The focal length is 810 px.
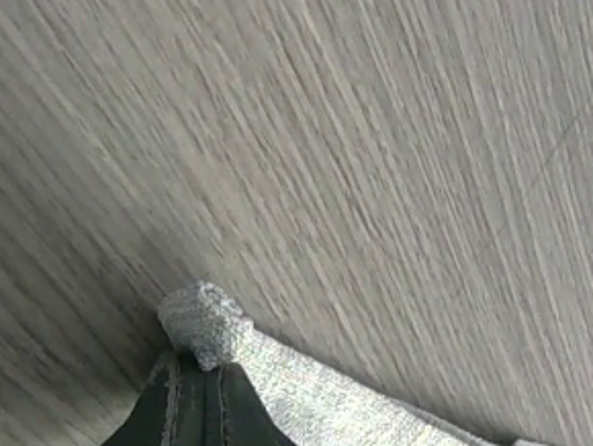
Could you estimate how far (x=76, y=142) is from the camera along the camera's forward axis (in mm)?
125

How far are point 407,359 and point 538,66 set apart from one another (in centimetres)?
7.7

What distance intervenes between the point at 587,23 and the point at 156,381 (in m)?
0.150

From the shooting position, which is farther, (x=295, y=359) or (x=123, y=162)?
(x=295, y=359)

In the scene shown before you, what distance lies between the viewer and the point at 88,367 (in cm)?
13.7

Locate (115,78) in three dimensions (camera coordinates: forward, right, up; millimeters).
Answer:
(127, -29, 23)

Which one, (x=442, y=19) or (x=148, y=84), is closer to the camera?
(x=148, y=84)

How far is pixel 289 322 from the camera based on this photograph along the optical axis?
16.7 cm

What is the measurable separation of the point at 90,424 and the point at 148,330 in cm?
2.0

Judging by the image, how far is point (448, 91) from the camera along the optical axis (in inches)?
7.16

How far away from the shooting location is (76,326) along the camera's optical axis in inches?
5.25

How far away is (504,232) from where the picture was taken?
21.1cm

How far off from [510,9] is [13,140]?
0.120 m

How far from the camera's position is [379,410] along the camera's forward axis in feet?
0.625

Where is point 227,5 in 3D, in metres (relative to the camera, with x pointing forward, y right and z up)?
(0.137, -0.012, 0.037)

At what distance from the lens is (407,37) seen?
169 millimetres

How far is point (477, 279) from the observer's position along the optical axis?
209mm

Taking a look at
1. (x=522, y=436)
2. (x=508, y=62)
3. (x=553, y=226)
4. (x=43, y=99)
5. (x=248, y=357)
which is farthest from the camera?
(x=522, y=436)

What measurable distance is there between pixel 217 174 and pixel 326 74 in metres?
0.030

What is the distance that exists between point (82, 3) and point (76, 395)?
0.066 metres

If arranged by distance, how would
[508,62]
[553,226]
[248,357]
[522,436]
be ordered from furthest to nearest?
[522,436], [553,226], [508,62], [248,357]

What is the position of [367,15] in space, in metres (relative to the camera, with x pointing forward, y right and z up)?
(0.160, 0.013, 0.040)

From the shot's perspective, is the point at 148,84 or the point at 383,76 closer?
the point at 148,84
